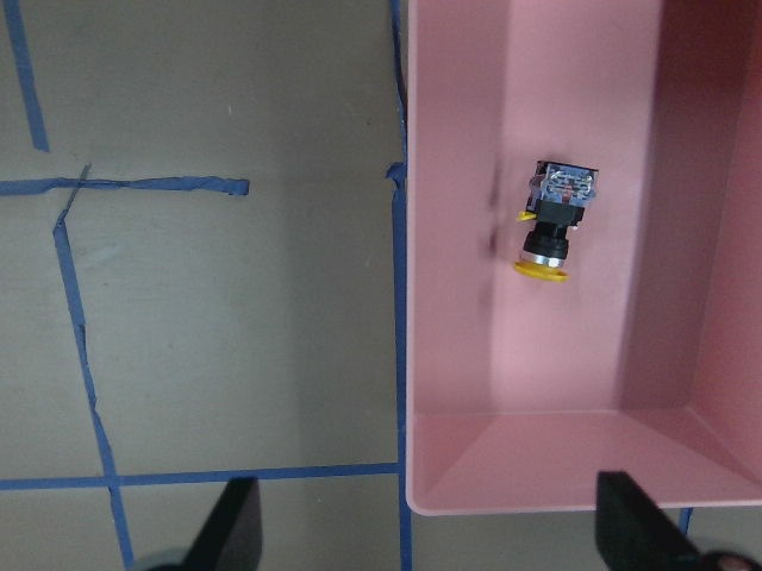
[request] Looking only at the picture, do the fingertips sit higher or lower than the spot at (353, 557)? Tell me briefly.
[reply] In the picture, the fingertips appear higher than the spot at (353, 557).
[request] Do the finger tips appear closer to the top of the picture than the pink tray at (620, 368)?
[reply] No.
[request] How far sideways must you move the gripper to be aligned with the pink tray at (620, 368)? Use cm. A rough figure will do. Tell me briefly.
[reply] Maybe 17cm right.
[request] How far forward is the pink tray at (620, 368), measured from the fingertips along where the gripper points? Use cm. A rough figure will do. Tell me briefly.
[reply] Approximately 26cm.
